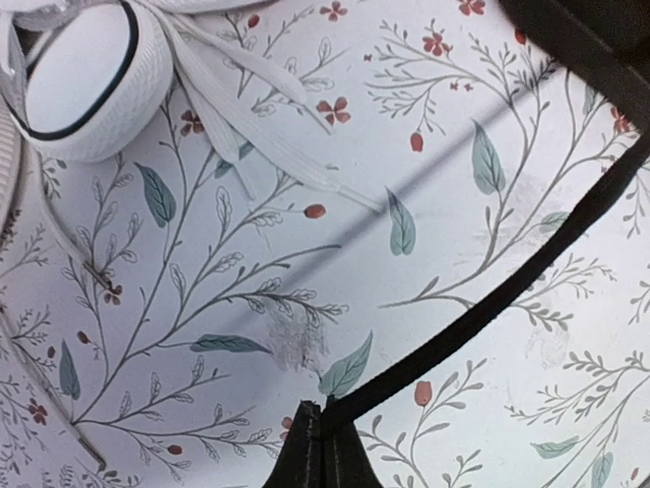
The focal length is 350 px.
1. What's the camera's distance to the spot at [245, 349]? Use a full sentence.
The spot at [245, 349] lies at roughly 0.133 m from the camera.
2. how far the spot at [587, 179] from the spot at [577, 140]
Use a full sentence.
Measured in 3D, the distance from the spot at [587, 179] to the spot at [577, 140] is 0.018 m.
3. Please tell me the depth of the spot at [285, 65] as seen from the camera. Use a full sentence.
The picture puts the spot at [285, 65] at a depth of 0.138 m.
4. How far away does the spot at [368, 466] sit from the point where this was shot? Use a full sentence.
From the viewpoint of this photo, the spot at [368, 466] is 0.061 m away.
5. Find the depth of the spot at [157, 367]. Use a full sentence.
The scene depth at the spot at [157, 367] is 0.136 m.
